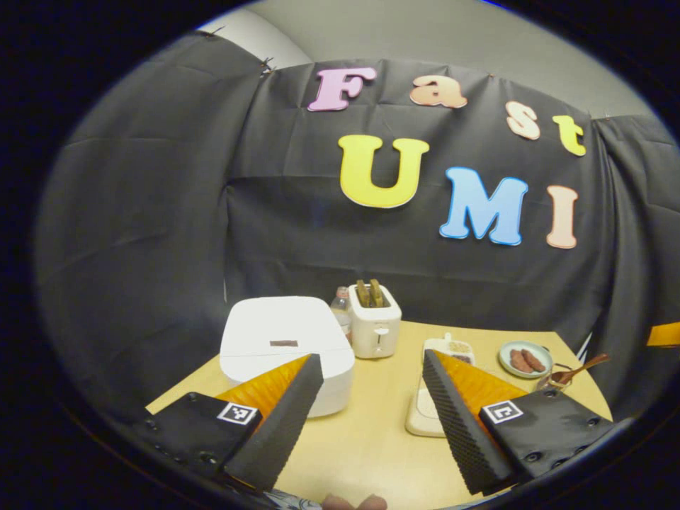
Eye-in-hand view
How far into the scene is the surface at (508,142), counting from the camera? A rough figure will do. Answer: 0.62 metres.
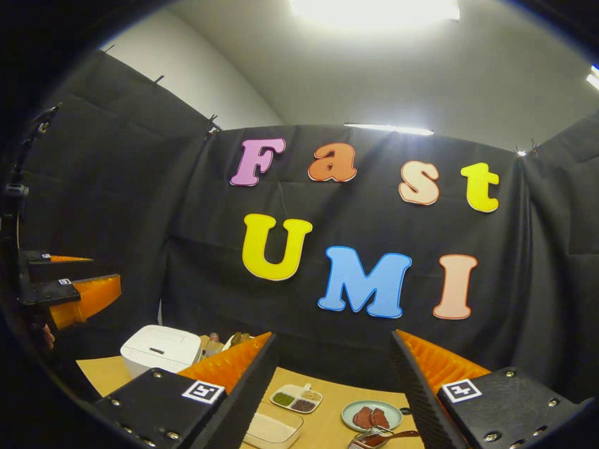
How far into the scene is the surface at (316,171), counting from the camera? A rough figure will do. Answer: 1.06 metres.
